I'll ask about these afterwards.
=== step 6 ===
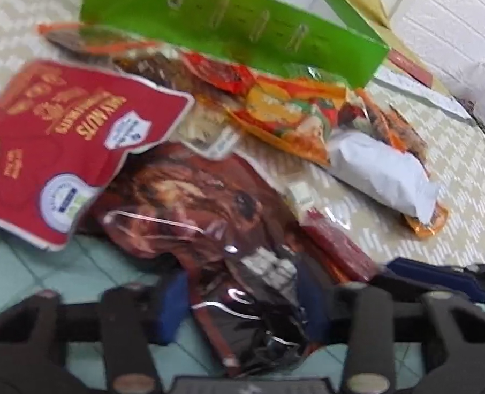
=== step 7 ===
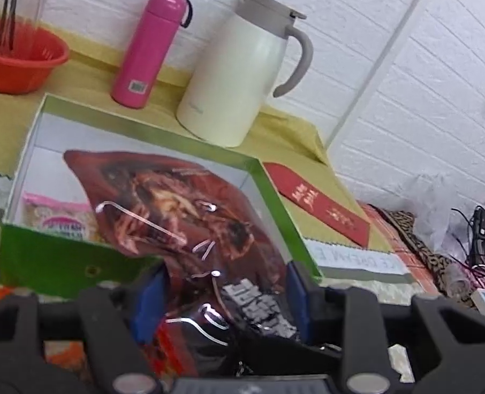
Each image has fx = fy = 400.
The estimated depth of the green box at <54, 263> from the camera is 265 mm.
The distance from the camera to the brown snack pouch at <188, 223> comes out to 168 mm.
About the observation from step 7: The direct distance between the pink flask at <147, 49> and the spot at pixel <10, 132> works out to 265 mm.
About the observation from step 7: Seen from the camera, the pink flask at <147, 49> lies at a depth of 583 mm.
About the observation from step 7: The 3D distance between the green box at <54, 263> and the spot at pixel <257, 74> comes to 462 mm.
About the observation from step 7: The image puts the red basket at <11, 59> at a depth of 421 mm.
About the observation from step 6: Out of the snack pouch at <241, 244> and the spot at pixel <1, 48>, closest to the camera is the snack pouch at <241, 244>.
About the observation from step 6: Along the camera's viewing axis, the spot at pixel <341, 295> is 104 mm out.
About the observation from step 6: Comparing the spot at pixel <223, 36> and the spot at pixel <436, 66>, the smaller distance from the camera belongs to the spot at pixel <223, 36>.
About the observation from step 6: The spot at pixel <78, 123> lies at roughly 184 mm from the camera.
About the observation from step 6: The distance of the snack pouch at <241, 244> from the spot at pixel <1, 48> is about 213 mm.
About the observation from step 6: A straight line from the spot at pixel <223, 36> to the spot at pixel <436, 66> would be 866 mm long.
